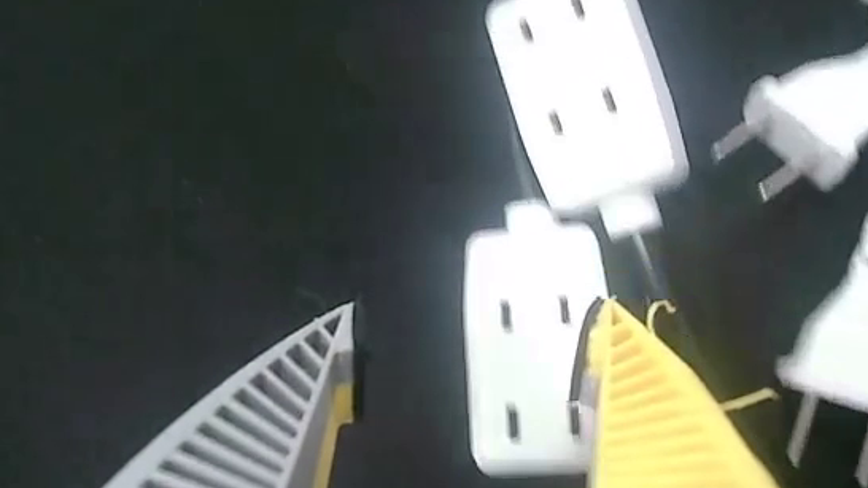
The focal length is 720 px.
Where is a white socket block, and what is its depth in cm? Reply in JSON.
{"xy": [525, 361], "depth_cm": 13.8}
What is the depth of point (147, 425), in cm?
18.2
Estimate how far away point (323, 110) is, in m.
0.186
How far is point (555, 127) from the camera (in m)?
0.152
